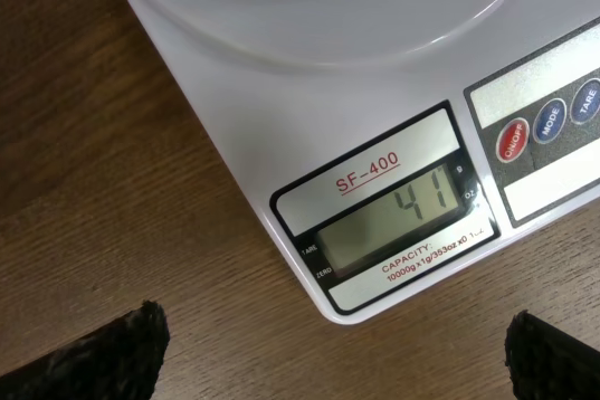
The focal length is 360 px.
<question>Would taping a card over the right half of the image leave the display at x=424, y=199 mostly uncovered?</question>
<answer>No.</answer>
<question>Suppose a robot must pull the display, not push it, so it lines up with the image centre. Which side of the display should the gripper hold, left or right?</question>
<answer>Left.</answer>
